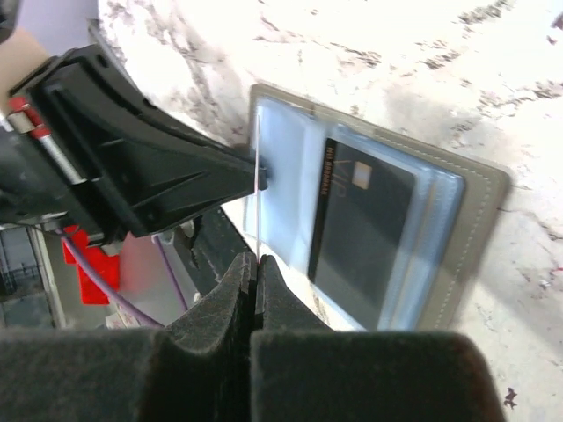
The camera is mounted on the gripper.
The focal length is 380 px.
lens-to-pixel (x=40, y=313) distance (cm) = 193.3
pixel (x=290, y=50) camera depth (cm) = 21.1
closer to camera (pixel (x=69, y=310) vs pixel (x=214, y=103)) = pixel (x=214, y=103)
